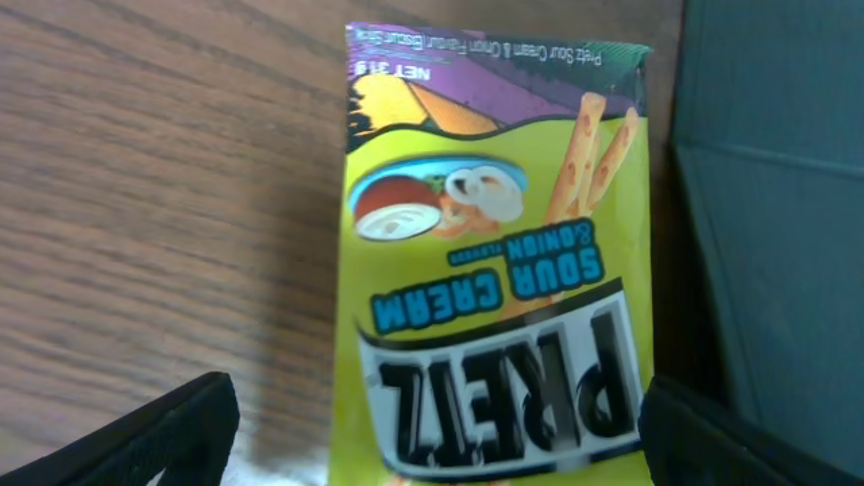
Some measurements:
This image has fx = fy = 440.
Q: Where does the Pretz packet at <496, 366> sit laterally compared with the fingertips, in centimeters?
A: Probably 1.4 centimetres right.
